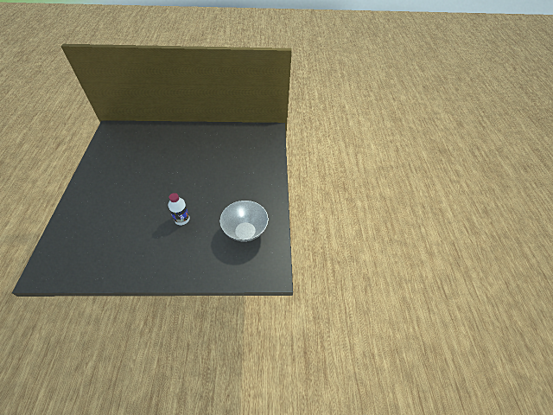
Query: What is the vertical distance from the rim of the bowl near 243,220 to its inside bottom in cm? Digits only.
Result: 7.0
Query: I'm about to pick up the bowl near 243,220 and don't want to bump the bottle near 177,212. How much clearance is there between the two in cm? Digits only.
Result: 13.1
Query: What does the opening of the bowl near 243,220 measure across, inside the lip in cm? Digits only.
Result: 15.6
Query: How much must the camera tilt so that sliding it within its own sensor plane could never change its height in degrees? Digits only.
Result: 37
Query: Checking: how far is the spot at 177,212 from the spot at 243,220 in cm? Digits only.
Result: 22.5
